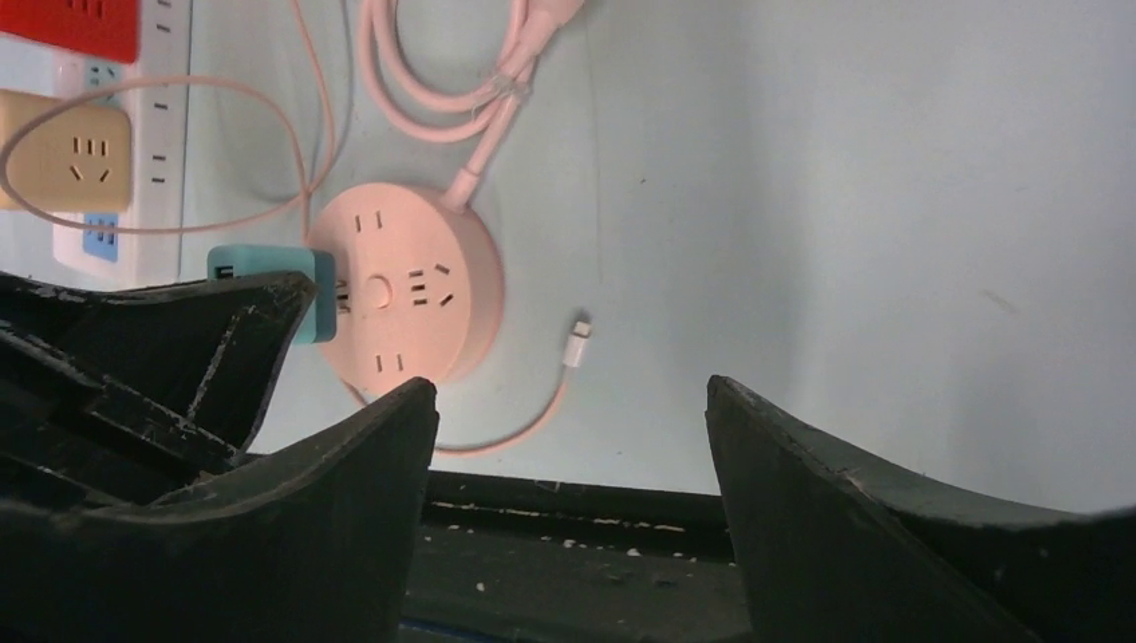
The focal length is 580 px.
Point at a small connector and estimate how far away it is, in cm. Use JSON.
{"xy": [582, 331], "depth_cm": 25.8}
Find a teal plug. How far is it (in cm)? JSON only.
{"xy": [235, 260], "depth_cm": 22.1}
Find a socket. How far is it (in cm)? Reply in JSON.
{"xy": [148, 267], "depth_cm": 34.3}
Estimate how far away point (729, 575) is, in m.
0.248
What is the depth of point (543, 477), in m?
0.280
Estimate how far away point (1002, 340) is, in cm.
20.0
